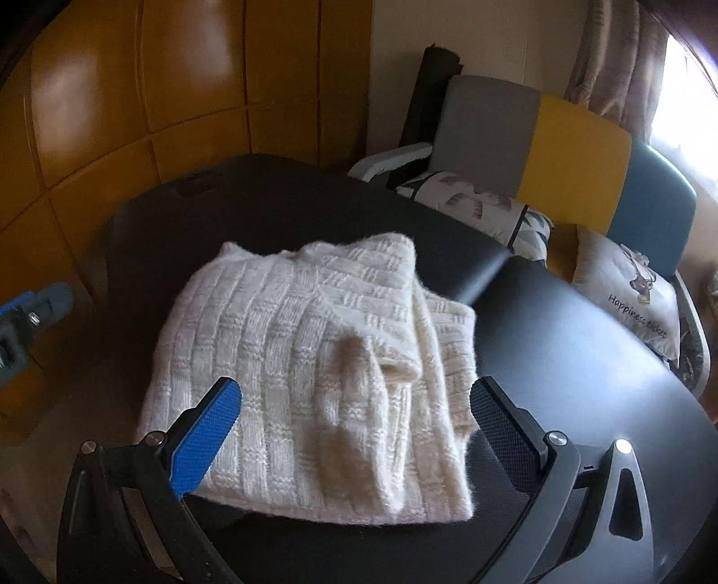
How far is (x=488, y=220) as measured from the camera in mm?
705

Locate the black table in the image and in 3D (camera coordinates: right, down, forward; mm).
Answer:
(584,351), at (310, 67, 271)

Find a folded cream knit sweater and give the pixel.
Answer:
(323, 360)

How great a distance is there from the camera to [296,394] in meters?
0.17

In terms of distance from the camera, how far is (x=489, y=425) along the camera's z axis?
3.67 inches

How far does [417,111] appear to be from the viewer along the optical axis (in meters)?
0.94

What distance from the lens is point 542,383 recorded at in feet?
0.80

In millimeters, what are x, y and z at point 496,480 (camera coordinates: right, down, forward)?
(123, 155, 179)

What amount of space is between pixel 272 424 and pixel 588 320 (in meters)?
0.44

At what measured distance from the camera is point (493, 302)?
13.03 inches

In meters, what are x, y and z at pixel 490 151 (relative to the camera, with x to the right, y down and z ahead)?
(0.507, -0.558, 0.823)

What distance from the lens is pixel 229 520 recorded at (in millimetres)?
152

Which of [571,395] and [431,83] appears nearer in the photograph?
[571,395]

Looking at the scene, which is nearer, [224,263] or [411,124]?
[224,263]

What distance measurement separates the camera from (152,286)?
1.122 ft

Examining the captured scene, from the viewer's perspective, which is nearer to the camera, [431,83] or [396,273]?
[396,273]

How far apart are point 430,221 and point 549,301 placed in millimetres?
249

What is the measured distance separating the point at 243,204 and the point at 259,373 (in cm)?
46.2

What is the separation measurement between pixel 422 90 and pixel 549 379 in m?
1.17
